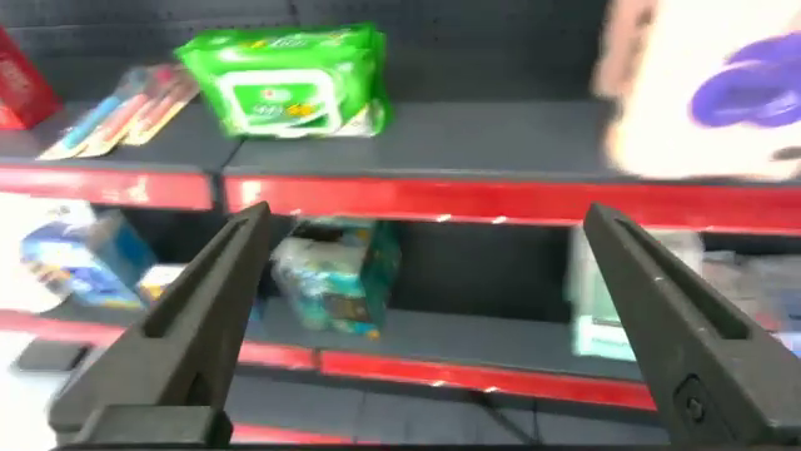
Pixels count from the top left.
**Not the length, the width: how wide is the green wipes pack at (282, 78)? Answer in centimetres.**
10.8 centimetres

**Work out how long the green wipes pack at (282, 78) is. Answer in centimetres.**
18.5 centimetres

**Please tell me whether the toilet paper pack at (714, 88) or the green wipes pack at (282, 78) is farther from the camera.**
the green wipes pack

